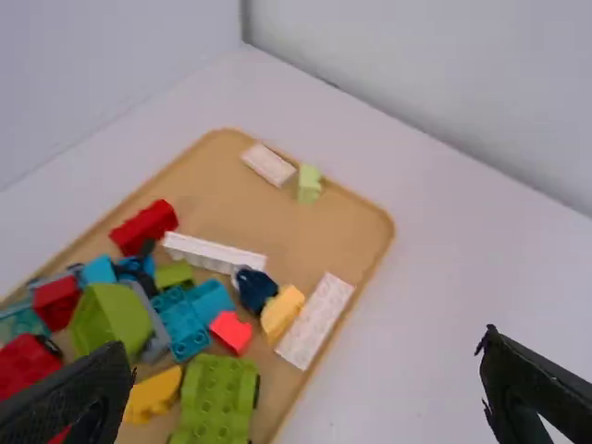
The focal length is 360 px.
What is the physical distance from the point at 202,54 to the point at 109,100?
0.164m

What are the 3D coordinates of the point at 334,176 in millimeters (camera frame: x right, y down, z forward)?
(38, -62, 458)

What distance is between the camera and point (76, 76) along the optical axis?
1.293ft

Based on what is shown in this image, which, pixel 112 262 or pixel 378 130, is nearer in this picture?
pixel 112 262

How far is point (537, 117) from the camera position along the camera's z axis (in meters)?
0.449

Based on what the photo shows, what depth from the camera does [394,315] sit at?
362 millimetres

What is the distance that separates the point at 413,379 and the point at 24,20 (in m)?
0.484

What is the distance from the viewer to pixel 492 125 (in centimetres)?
48.7

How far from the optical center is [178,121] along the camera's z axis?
48.5 centimetres

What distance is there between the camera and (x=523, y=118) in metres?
0.460

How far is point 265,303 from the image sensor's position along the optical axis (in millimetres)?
325

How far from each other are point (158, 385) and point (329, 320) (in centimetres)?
15.4

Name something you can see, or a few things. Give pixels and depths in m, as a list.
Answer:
- pale green block (310, 183): 0.410 m
- yellow curved block (154, 393): 0.271 m
- yellow brick (282, 314): 0.319 m
- long white brick (214, 252): 0.333 m
- white plate (314, 320): 0.340 m
- small white brick (269, 166): 0.438 m

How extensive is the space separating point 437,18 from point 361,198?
244 millimetres

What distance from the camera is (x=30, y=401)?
6.3cm

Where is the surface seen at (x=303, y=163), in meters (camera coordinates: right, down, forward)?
(0.000, -0.080, 0.465)

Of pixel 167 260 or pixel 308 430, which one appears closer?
pixel 308 430

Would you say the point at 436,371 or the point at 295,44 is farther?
the point at 295,44
